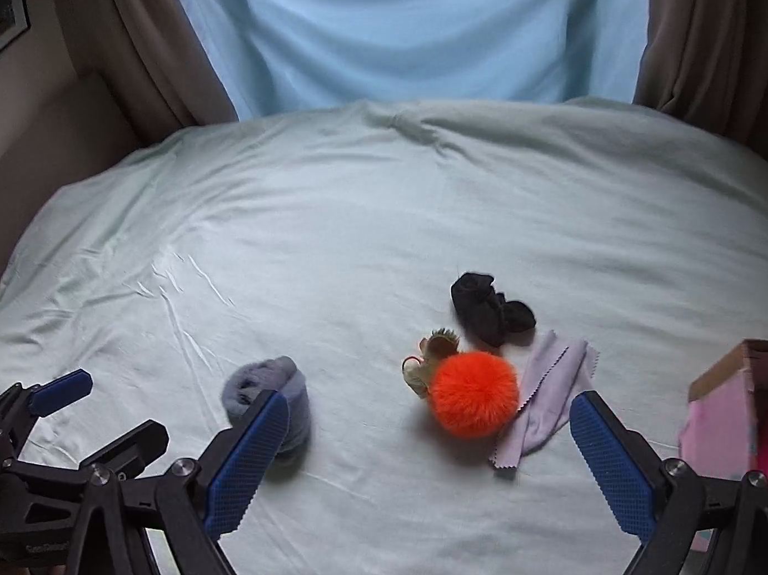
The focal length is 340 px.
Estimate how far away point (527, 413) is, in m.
0.271
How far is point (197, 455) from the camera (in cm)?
27.6
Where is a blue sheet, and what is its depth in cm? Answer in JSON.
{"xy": [325, 28], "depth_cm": 66.2}
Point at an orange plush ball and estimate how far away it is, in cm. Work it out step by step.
Position in the image: (473, 388)
Opposite edges: (429, 400), (517, 389)
Size in pixels = sqrt((517 - 429)^2 + (400 - 389)^2) = 89 px
Actual size ≈ 7.1 cm
Depth = focal length * actual size / size in pixels = 340 * 7.1 / 89 = 27.1 cm
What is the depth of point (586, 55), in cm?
60.9
